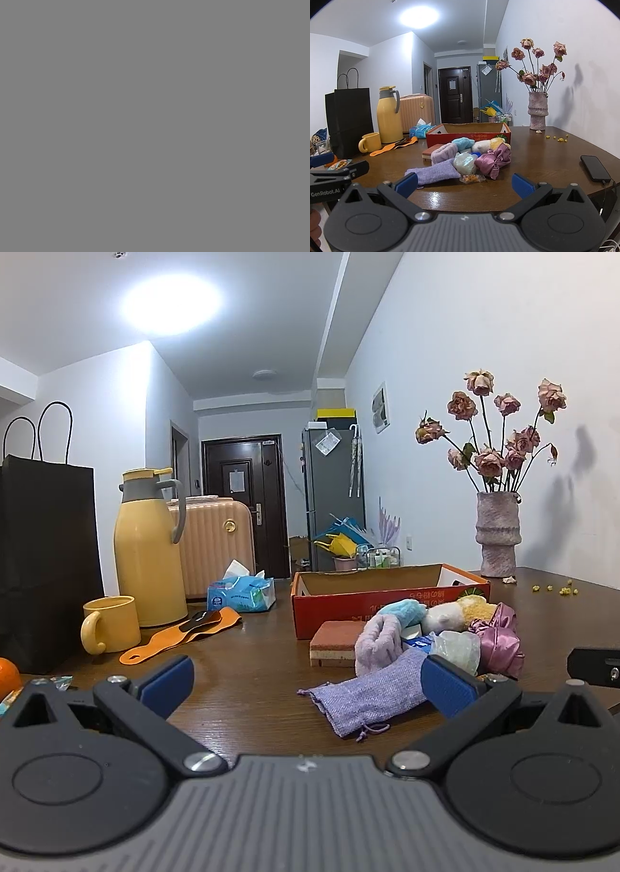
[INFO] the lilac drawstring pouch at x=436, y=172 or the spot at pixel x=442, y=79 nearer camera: the lilac drawstring pouch at x=436, y=172
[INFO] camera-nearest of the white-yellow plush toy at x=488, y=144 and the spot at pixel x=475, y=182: the spot at pixel x=475, y=182
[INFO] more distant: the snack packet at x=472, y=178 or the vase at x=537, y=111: the vase
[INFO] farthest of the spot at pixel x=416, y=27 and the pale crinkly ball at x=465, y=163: the spot at pixel x=416, y=27
